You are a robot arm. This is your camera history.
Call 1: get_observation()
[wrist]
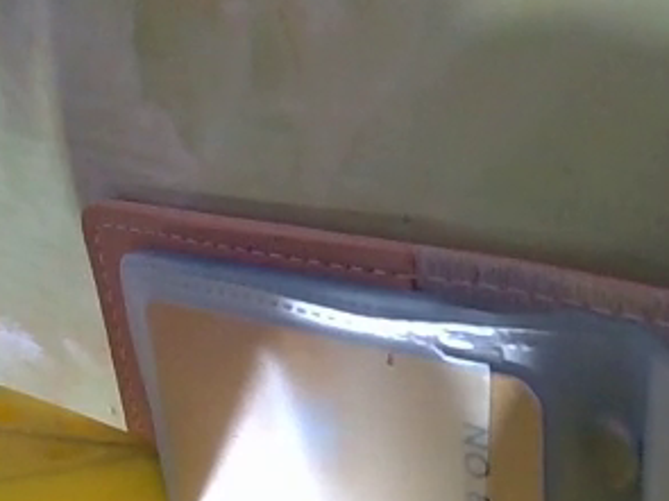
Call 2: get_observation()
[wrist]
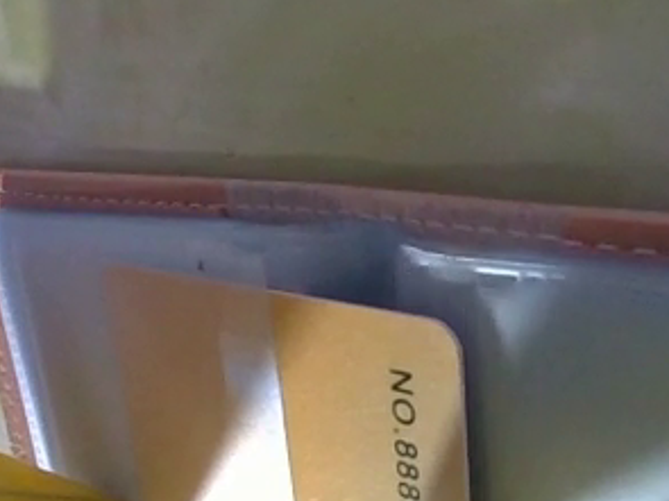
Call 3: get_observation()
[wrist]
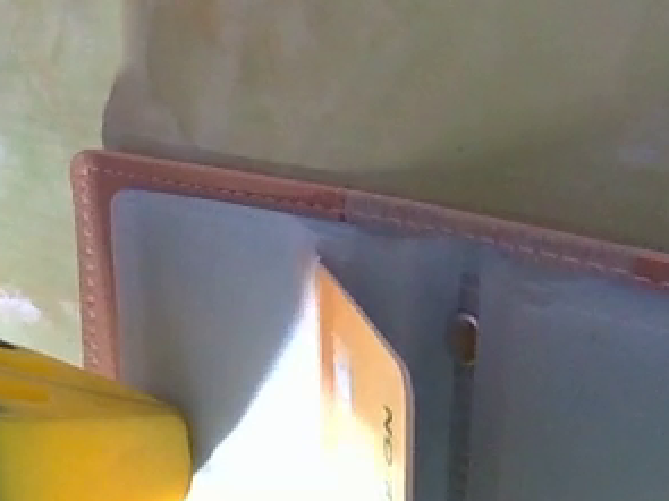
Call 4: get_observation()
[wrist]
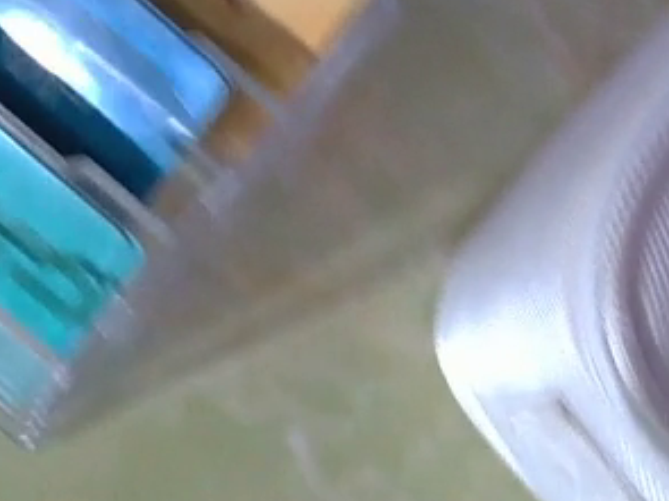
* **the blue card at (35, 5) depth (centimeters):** 18.6
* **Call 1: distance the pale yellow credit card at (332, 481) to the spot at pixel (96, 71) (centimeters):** 6.2
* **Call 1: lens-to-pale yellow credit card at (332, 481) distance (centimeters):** 10.0
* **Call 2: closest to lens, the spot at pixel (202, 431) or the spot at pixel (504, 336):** spot at pixel (504, 336)
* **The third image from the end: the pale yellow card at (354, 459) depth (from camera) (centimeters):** 9.3
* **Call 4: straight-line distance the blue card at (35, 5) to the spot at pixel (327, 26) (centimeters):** 5.9
